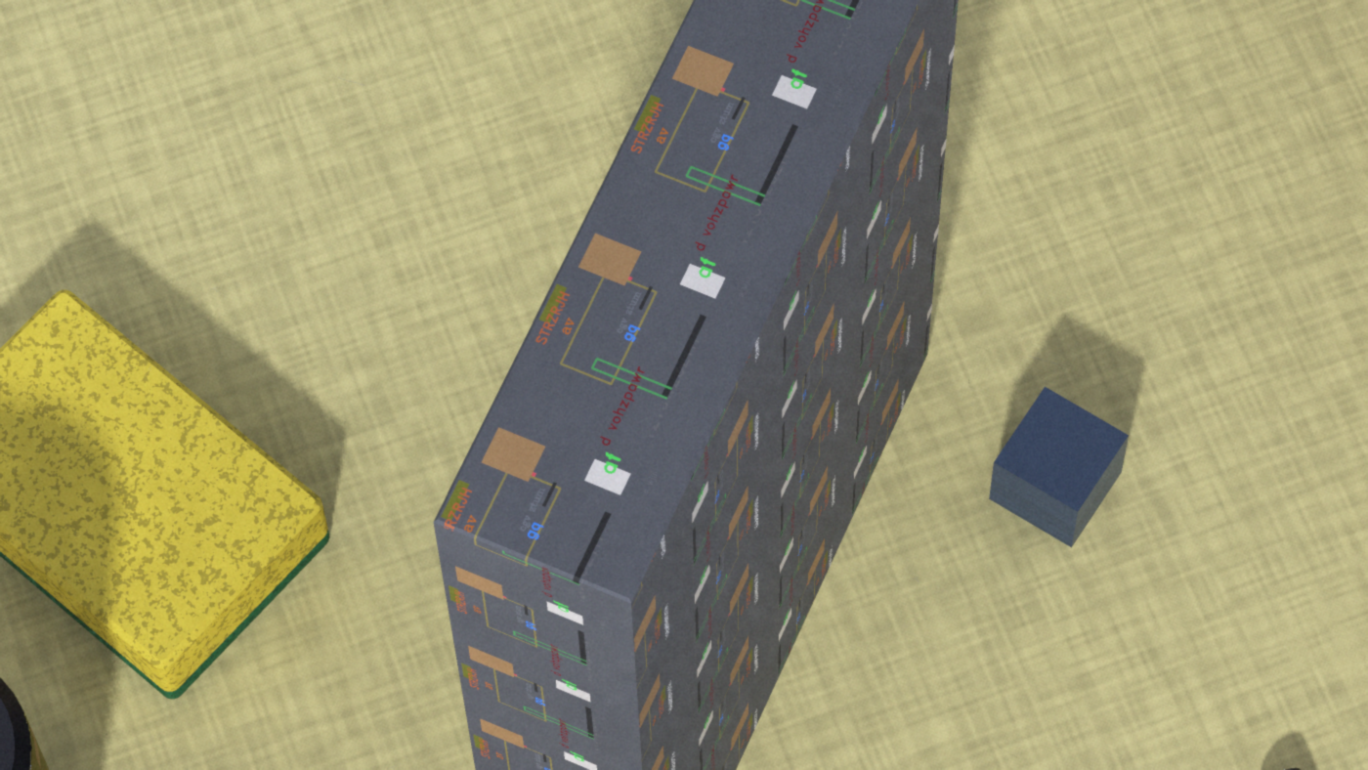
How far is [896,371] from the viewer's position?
141.3 centimetres

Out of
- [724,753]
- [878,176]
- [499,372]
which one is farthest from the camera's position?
[499,372]

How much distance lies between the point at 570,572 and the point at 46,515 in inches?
13.19

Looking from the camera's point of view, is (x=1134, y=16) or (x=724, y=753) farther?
(x=1134, y=16)

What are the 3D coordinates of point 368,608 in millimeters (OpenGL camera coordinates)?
(-97, -69, -1436)

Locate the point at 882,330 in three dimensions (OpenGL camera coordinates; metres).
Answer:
(0.058, 0.016, -1.352)

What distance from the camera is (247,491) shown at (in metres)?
1.419

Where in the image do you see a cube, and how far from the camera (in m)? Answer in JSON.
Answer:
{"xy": [1057, 466], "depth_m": 1.419}

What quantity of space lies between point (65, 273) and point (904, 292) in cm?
28.7

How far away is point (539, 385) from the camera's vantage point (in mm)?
1145

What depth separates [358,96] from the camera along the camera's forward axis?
1506mm

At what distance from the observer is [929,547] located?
1441 millimetres

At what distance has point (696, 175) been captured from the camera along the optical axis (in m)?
1.167

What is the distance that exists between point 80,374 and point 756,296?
34.8cm

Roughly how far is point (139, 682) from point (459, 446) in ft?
0.408

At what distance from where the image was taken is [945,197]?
1489mm

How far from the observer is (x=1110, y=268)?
1.478 meters

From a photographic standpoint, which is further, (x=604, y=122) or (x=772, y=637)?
(x=604, y=122)
